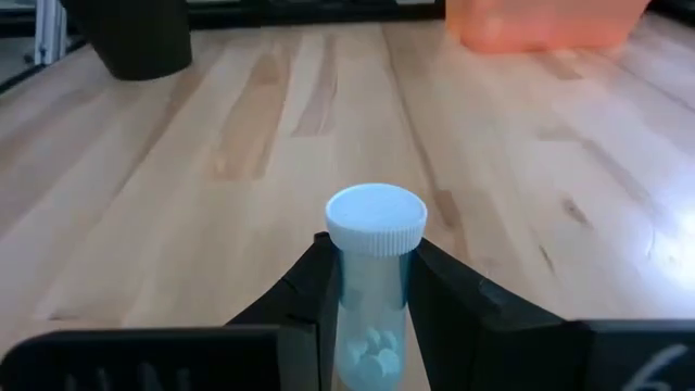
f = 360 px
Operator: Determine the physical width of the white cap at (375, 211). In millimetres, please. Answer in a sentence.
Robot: Side to side, the width of the white cap at (375, 211) is about 24 millimetres.
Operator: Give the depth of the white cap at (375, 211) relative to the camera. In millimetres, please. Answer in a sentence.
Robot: The white cap at (375, 211) sits 90 millimetres from the camera.
